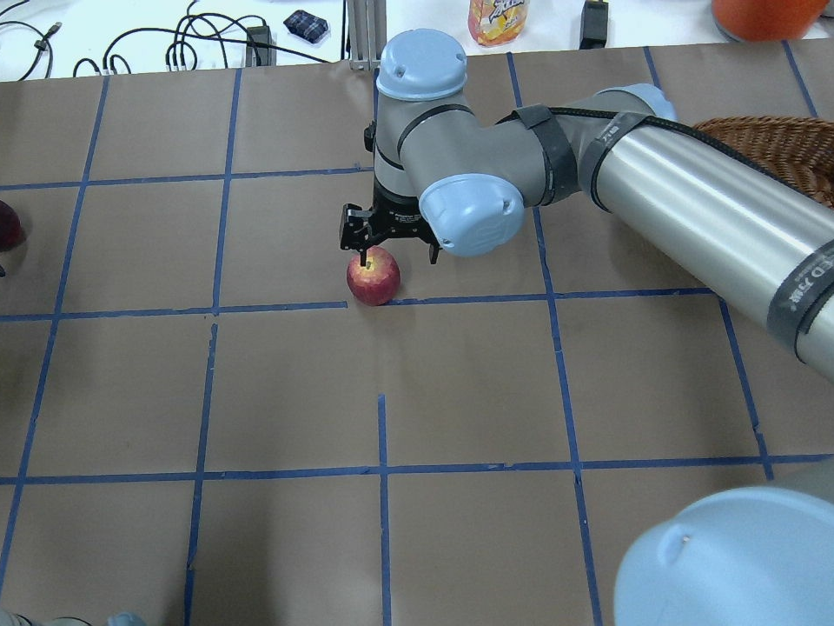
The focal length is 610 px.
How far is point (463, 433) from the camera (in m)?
0.801
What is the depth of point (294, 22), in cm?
122.2
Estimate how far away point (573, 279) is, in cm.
88.2
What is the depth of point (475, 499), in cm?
76.6
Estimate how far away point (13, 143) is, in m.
1.049
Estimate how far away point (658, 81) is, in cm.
102.9
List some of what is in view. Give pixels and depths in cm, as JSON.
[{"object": "orange juice bottle", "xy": [491, 23], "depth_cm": 114.7}, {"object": "orange bucket with lid", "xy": [746, 21], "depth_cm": 110.9}, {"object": "dark checkered pouch", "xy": [310, 28], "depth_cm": 121.0}, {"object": "black cable bundle", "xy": [257, 37], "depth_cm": 118.2}, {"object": "black power adapter", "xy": [594, 15], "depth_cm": 117.5}]
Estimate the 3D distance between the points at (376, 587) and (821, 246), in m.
0.587
